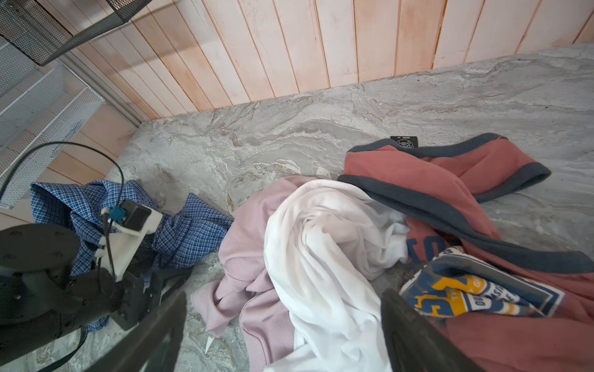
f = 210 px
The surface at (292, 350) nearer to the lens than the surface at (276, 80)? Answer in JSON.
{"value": true}

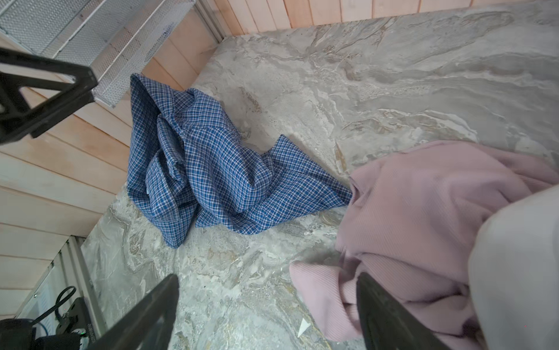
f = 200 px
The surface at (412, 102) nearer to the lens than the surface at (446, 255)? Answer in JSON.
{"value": false}

